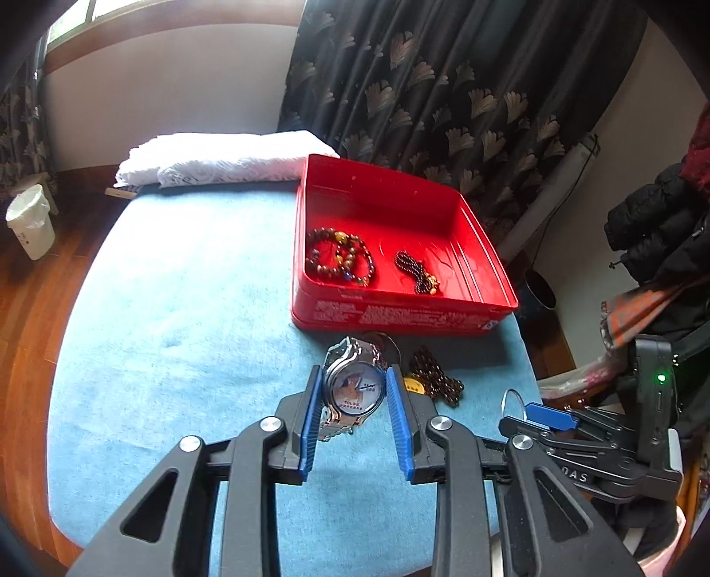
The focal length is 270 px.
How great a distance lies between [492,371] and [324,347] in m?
0.206

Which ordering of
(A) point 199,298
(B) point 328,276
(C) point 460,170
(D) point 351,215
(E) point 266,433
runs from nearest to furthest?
(E) point 266,433
(A) point 199,298
(B) point 328,276
(D) point 351,215
(C) point 460,170

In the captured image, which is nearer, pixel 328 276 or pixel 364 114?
pixel 328 276

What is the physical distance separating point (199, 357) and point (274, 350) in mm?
68

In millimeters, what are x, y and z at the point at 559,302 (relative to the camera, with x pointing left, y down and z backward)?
(-981, 0, -1035)

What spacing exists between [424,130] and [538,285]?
0.842m

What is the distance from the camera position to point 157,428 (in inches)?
6.14

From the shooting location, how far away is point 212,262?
0.851 ft

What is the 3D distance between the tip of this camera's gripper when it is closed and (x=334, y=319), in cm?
11.4

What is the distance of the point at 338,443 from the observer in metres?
0.201

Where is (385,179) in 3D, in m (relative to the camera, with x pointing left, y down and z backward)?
(-0.044, -0.179, -0.368)

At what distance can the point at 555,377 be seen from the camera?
0.733m

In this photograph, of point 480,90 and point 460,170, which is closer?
point 480,90

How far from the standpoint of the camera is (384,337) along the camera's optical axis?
268 mm

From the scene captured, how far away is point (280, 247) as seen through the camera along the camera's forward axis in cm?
29.9

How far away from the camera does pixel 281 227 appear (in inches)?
12.47

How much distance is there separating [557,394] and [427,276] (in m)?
0.769

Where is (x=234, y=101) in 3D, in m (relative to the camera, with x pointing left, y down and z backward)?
(0.399, -0.664, -0.653)

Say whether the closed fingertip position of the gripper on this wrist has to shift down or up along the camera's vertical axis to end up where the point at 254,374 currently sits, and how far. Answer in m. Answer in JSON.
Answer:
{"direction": "down", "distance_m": 0.026}

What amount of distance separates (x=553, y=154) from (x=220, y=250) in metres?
1.312

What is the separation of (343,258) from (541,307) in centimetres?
100.1

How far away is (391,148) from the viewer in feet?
2.837

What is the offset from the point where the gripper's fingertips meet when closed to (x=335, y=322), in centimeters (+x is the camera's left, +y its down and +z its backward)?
(1.8, -1.7, -11.4)

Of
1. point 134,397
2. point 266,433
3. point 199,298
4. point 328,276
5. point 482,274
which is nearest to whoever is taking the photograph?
point 266,433

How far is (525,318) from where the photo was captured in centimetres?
102.0

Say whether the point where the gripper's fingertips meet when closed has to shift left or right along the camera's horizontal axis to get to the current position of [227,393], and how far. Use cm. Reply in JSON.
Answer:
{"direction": "left", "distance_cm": 10.3}

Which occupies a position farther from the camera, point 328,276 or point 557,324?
point 557,324
